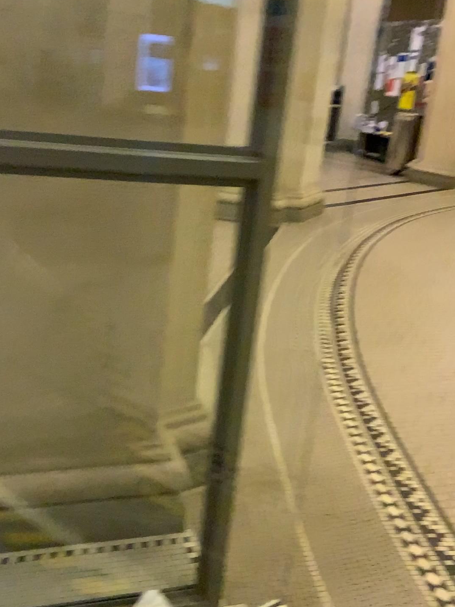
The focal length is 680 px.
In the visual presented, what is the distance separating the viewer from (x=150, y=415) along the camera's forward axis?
2000 millimetres

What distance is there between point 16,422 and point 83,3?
1107 millimetres

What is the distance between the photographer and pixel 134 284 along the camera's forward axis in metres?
1.86

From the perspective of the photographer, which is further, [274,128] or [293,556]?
[293,556]

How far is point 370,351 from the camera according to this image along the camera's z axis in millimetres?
3530

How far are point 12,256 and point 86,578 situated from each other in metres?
0.89

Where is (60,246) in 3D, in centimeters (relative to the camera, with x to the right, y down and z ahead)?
(-43, -15, 175)

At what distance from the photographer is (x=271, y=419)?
2.77 metres

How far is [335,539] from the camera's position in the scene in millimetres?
2080

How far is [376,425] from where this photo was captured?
2799 mm

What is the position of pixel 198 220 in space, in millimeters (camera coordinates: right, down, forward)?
(-90, -252, 2061)

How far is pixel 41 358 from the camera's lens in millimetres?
1849

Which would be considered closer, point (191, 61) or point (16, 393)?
point (191, 61)

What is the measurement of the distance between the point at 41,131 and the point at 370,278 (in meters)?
3.43

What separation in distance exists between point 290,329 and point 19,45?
7.92ft

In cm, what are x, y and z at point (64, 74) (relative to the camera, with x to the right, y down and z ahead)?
(-39, -55, 161)

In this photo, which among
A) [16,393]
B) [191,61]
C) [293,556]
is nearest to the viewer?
[191,61]

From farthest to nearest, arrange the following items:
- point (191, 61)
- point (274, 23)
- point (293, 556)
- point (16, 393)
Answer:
point (293, 556) > point (16, 393) > point (191, 61) > point (274, 23)

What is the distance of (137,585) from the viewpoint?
1.85 metres

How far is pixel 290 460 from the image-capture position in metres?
2.48

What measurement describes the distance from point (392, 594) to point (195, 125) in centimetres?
139

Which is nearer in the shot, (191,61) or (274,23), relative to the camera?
(274,23)

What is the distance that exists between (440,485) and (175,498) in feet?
3.22
